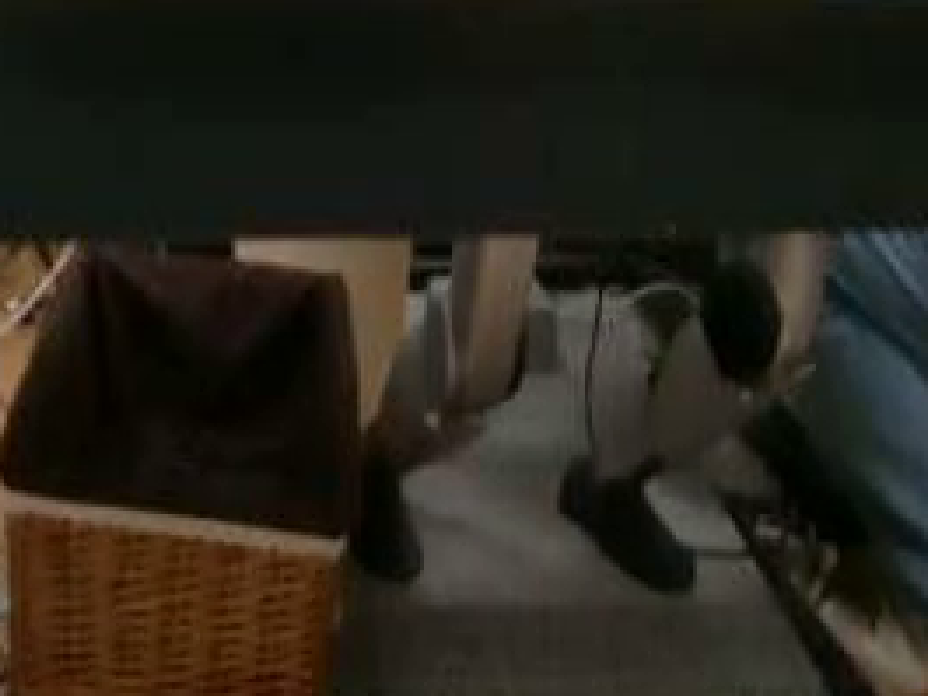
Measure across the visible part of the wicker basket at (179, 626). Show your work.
Real size ≈ 29.6 cm
Opposite edges: (11, 603), (330, 648)
Size in the image = √((330 - 11)² + (648 - 603)²) = 322 px
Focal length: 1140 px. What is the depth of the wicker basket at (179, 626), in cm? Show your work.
Distance from the camera = focal length × real size / size in the image = 1140 × 29.6 / 322 = 104.8 cm
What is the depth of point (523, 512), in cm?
146.1
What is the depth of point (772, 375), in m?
1.164
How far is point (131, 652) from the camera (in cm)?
106.0
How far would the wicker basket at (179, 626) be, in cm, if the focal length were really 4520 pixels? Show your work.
Distance from the camera = focal length × real size / size in the image = 4520 × 29.6 / 322 = 415.5 cm
